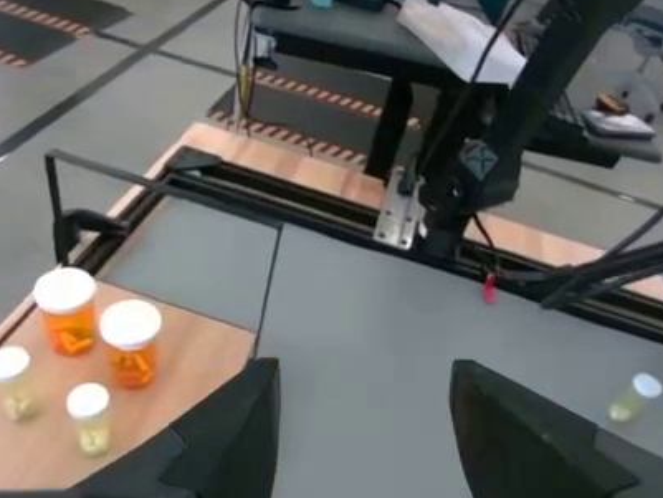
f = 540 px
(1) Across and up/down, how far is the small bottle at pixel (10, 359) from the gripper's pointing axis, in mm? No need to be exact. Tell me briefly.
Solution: Move the gripper 228 millimetres left and 119 millimetres down.
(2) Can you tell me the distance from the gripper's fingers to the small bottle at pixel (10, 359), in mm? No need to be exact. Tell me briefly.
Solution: Looks like 349 millimetres.
